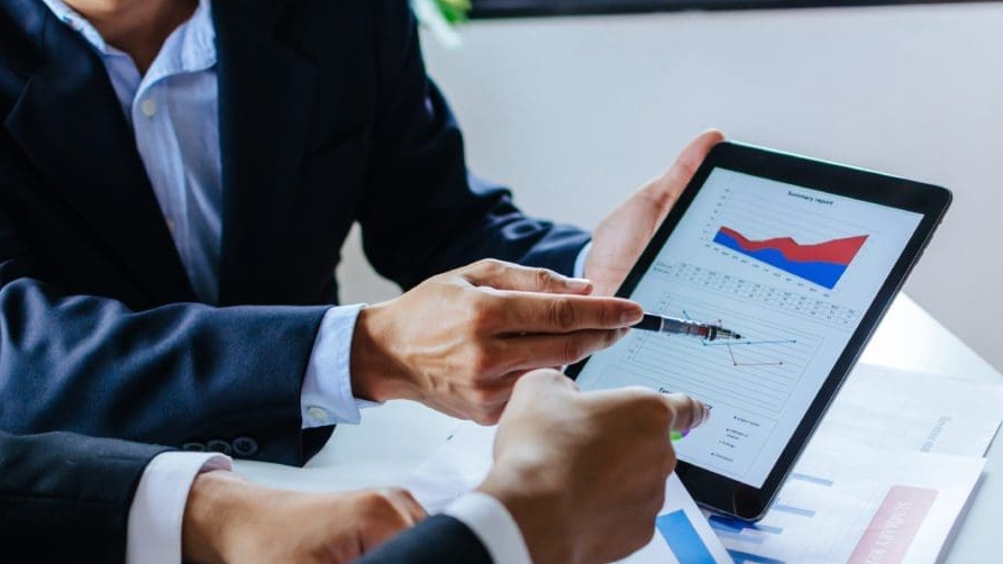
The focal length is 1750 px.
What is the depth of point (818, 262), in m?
1.145
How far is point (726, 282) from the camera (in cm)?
117.8
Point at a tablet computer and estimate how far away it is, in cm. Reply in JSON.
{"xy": [768, 294], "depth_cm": 115.4}
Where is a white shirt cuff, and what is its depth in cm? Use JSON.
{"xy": [503, 557], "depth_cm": 89.4}
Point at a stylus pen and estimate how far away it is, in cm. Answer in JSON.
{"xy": [684, 328], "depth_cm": 115.5}
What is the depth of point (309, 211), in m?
1.530
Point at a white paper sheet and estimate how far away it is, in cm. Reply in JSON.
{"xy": [851, 537], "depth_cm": 109.1}
